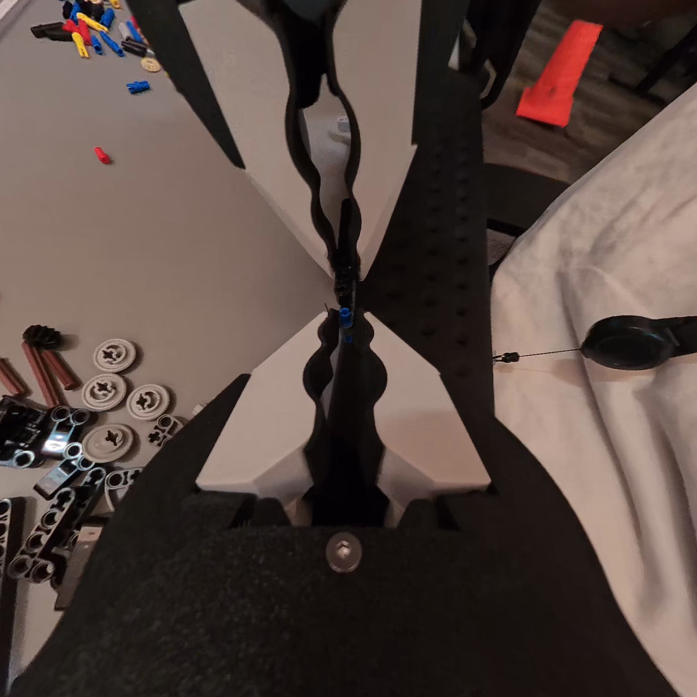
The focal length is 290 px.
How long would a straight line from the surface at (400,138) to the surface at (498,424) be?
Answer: About 9.7 centimetres apart.
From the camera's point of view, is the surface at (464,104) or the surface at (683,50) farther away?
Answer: the surface at (683,50)
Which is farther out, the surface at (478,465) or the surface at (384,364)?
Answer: The farther one is the surface at (384,364).
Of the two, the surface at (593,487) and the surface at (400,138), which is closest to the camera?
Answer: Should be the surface at (400,138).
